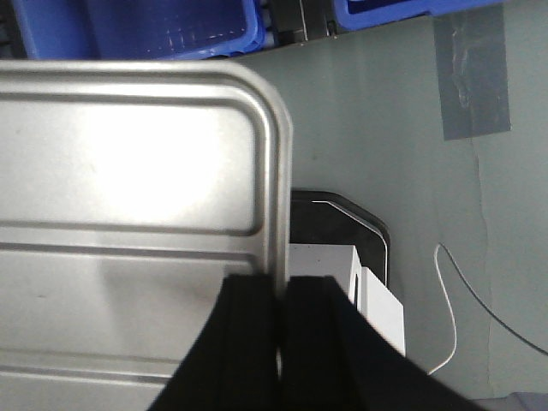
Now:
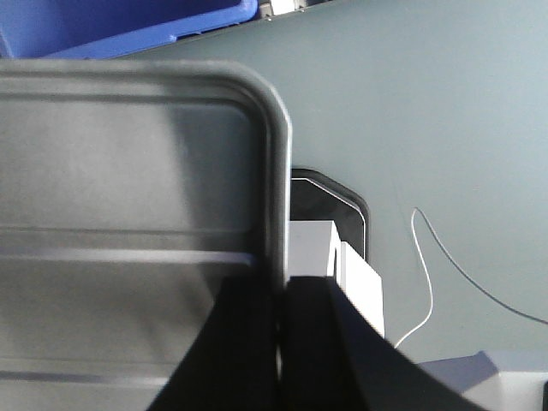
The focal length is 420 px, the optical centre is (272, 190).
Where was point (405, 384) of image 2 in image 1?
on the gripper
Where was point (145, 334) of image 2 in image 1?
hidden
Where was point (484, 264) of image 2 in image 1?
[510, 300]
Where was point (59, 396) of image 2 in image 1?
out of view
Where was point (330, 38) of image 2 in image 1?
[358, 66]
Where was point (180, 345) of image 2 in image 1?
hidden
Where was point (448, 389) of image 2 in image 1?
on the gripper
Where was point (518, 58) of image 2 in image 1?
out of view
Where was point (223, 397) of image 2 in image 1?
on the gripper
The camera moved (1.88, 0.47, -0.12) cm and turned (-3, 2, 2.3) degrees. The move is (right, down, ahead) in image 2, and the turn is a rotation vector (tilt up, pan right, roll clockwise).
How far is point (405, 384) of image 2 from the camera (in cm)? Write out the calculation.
Match in image 1: it moves with the camera, so can't triangulate
Depth ~ 6.9 cm
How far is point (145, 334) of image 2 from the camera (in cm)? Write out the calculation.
Match in image 1: hidden, so can't triangulate
Depth ~ 12.0 cm
